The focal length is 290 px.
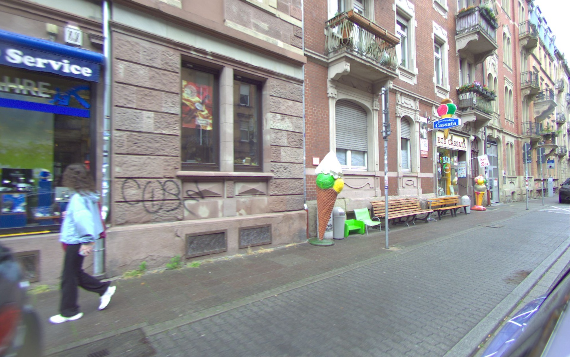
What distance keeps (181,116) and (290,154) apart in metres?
2.49

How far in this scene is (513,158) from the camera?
19728 mm

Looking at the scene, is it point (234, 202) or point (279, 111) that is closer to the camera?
point (234, 202)

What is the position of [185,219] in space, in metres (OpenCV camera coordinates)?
(-1.66, 0.74, 5.12)

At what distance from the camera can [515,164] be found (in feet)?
66.5

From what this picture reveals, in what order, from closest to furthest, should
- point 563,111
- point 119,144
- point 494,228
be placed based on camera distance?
point 119,144, point 494,228, point 563,111

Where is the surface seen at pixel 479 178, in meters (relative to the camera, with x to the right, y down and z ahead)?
(9.45, 0.14, 14.08)

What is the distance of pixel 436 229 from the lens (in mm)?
8494

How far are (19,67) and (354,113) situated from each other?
7.56 m

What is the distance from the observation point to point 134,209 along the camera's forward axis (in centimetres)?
458

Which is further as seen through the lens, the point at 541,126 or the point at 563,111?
the point at 563,111

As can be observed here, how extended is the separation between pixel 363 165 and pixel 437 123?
14.7 ft

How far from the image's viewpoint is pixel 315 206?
23.6 ft

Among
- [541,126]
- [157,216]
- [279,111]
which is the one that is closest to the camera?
[157,216]

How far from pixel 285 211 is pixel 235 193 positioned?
1.30m

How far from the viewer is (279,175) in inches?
255

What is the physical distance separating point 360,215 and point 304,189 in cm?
222

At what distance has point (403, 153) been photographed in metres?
10.9

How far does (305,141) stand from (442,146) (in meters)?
8.18

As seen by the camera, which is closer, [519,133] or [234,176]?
[234,176]

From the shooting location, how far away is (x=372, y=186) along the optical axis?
9.01 metres

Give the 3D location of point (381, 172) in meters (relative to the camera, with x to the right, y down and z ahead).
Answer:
(3.17, -0.09, 9.32)

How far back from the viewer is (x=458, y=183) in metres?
14.6
